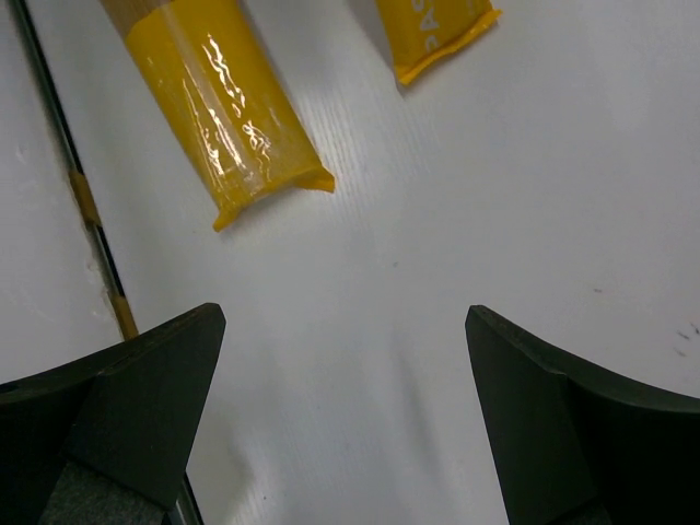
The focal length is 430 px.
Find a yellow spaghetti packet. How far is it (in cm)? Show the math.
Location: (198, 55)
Edges: (168, 120), (270, 68)
Size in the image = √((270 − 168)² + (120 − 68)²) = 114 px
Physical size ≈ 7.9 cm
Distance from the camera = focal length × physical size ÷ size in the image = 430 × 7.9 ÷ 114 = 29.8 cm
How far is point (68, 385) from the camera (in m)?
0.077
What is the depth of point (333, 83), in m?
0.316
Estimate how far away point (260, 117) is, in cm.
29.0
